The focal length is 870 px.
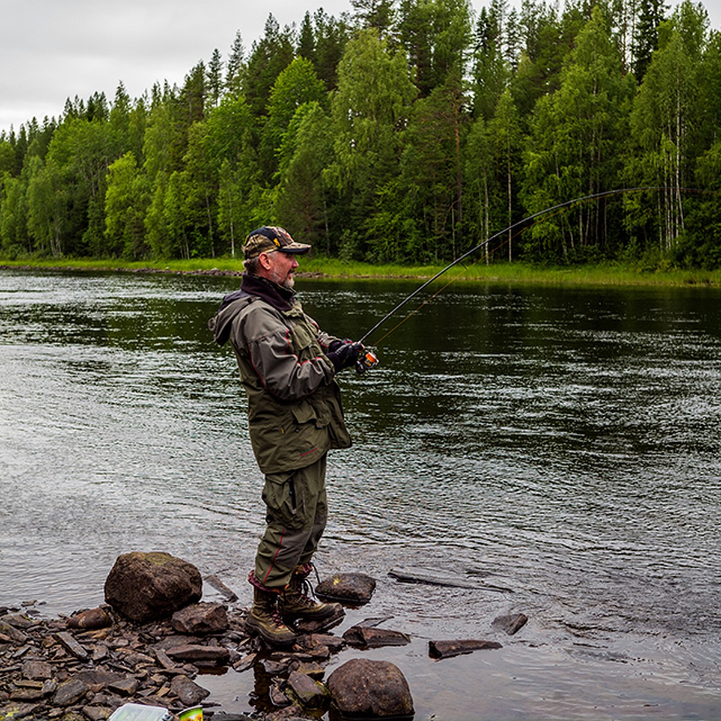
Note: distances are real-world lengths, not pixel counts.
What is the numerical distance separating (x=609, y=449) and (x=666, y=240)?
135ft

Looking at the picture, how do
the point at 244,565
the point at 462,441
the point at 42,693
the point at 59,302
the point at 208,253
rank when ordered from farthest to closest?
the point at 208,253, the point at 59,302, the point at 462,441, the point at 244,565, the point at 42,693

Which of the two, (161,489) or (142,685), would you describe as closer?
(142,685)

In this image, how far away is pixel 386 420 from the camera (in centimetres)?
1070

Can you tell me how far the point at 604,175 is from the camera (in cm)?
5103

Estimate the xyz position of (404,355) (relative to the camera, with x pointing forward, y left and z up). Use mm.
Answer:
(16906, -849, 88)

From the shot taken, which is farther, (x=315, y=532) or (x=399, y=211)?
(x=399, y=211)

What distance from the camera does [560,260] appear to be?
51.0 metres

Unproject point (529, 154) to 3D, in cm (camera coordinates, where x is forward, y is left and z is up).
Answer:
(5134, -1002, 1219)

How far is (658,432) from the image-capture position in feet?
32.3

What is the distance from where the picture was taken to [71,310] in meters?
29.8

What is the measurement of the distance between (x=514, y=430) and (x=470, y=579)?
477 cm

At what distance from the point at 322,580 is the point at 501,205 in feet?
178

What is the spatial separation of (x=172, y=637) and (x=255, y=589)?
1.64ft

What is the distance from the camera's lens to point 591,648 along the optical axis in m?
4.54

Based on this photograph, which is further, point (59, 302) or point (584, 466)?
point (59, 302)

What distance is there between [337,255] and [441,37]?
1934cm

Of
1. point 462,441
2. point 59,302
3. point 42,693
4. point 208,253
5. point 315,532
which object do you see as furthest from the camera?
point 208,253

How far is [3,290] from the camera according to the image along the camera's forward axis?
44125mm

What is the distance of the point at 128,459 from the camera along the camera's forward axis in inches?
342

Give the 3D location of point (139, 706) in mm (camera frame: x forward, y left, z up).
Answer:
(3777, 962, -1509)

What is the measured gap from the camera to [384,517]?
6.75m

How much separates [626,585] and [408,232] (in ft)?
181
